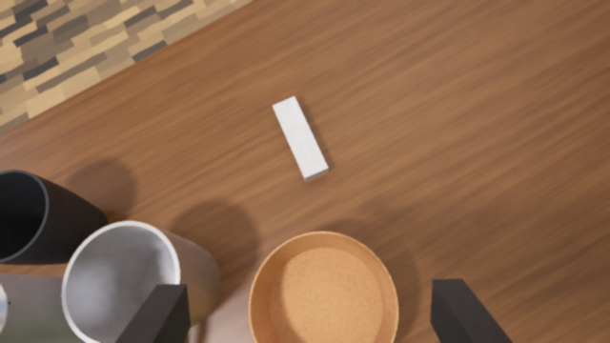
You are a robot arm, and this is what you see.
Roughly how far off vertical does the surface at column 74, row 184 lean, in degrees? 90°
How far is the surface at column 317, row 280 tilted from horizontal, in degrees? 0°
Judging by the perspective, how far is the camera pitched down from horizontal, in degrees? 71°
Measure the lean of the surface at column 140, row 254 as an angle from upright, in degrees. 3°
